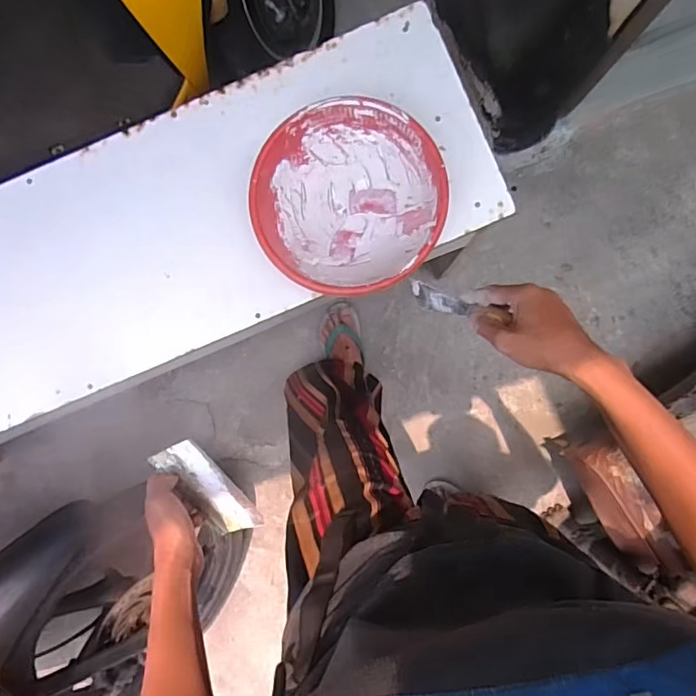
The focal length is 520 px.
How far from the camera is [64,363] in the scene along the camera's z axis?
784 mm

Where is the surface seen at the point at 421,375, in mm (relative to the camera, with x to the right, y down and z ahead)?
(177, 65, 1243)

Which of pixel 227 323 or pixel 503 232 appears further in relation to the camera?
pixel 503 232

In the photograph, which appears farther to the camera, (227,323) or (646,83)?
(646,83)

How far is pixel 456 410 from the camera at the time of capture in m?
1.246

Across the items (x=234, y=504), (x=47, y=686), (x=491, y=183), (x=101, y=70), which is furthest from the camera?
(x=101, y=70)

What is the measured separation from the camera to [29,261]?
2.571 feet

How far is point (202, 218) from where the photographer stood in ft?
2.526

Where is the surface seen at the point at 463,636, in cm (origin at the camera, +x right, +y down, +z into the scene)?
(5.2, 13.0, 23.5)

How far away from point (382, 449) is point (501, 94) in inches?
31.92

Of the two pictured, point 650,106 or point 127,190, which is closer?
point 127,190

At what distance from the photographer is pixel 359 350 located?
1.202 m

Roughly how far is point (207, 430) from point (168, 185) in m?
0.664

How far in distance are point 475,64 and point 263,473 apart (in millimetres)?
1049

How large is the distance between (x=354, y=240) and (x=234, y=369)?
1.996 ft

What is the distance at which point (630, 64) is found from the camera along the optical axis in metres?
1.154

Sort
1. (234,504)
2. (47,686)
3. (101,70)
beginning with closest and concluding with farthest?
(234,504) → (47,686) → (101,70)

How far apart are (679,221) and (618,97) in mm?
315

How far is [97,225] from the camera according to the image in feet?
2.536

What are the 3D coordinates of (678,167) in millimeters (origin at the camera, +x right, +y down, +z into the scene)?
(758, -415, 1195)

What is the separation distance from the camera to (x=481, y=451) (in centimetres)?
124.3

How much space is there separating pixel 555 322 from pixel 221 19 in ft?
2.890

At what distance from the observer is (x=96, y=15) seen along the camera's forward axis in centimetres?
89.5
